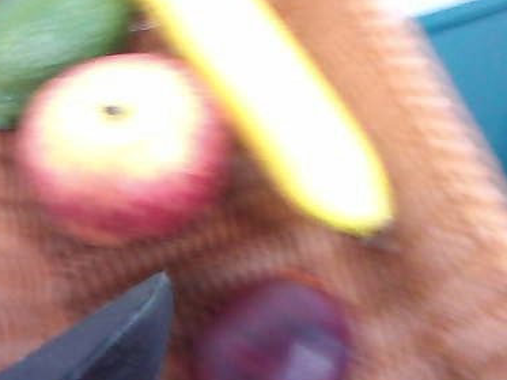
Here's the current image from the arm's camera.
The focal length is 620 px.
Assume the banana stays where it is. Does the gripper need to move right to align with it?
No.
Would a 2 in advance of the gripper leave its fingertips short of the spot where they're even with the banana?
Yes.
